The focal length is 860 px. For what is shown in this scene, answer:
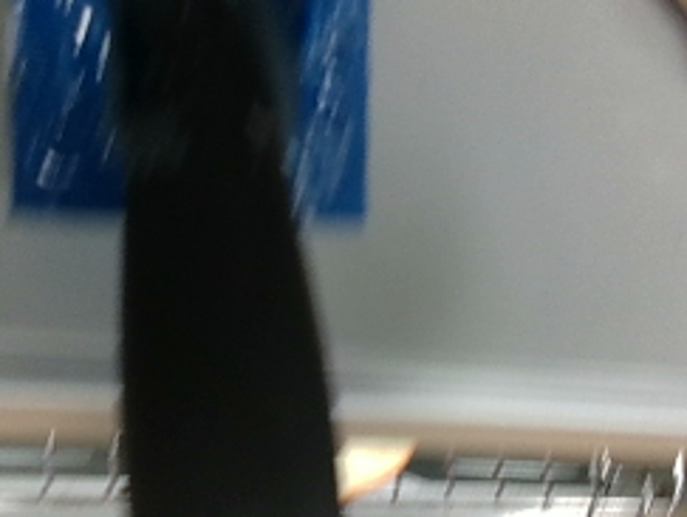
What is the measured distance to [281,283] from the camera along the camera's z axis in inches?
4.06

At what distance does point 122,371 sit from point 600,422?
0.370 ft

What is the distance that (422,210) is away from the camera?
17.3 centimetres

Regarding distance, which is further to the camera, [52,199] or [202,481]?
[52,199]

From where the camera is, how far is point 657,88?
0.646 ft

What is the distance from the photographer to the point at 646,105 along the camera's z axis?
19.5 cm

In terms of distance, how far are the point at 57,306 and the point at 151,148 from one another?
0.178ft

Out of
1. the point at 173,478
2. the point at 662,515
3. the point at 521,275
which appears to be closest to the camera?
the point at 173,478

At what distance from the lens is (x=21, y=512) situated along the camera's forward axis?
11.67 inches

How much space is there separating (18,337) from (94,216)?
0.042 m

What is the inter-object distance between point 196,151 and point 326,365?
0.102 ft

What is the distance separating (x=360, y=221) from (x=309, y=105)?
0.018m

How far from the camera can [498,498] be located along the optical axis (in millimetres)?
316

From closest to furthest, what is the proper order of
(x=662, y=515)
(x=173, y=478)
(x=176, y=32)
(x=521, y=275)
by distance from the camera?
(x=173, y=478), (x=176, y=32), (x=521, y=275), (x=662, y=515)

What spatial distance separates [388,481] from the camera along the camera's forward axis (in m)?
0.295

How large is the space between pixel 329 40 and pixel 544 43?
0.081 metres

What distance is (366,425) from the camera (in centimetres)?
16.3

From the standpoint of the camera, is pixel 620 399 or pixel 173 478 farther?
pixel 620 399

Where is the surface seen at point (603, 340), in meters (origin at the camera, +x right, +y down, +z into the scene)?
(0.054, 0.017, 0.180)

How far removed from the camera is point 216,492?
0.093 metres

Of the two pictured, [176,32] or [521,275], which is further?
[521,275]

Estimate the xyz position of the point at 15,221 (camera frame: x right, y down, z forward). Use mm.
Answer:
(-57, -6, 149)

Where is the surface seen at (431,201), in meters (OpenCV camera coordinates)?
(0.018, -0.011, 0.174)
